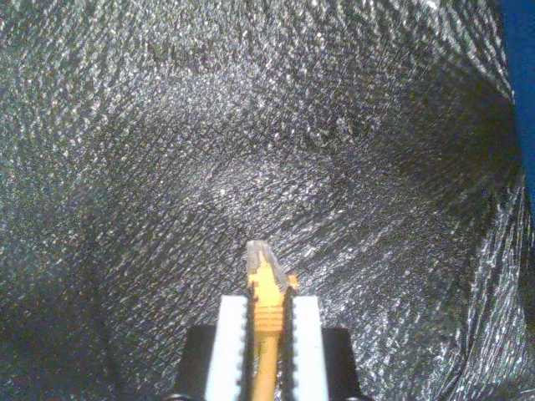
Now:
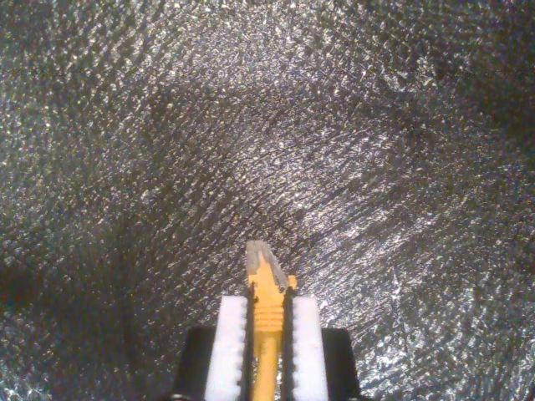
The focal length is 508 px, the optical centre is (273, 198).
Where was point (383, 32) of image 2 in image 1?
[307, 98]
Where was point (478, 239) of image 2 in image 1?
[390, 270]
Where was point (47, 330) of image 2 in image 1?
[9, 361]
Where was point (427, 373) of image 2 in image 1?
hidden
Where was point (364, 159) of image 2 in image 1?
[293, 203]
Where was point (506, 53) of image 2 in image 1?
[409, 115]
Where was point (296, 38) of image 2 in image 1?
[234, 101]
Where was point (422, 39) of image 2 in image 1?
[340, 104]
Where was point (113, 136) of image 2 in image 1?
[71, 186]
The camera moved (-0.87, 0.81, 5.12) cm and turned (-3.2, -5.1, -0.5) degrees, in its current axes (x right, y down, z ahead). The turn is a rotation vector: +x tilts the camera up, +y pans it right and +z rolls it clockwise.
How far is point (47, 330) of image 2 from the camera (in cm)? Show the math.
Same point in image 1: (9, 361)
Lens distortion: small
With the camera's turn undone = (9, 361) rotated by (3.2, 5.1, 0.5) degrees = (66, 322)
Disparity in x = 66 - 47 = 19 px
Pixels from centre = 66 - 273 = -207 px
Depth = (focal length * move right - pixels from centre * move ahead) / disparity = (508 * (-0.87) - (-207) * 5.12) / 19 = (-441.96 - (-1059.84)) / 19 = 617.88 / 19 = 32.5 cm
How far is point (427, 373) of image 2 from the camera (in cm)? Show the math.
Same point in image 1: hidden, so can't triangulate
Estimated depth: about 33.1 cm
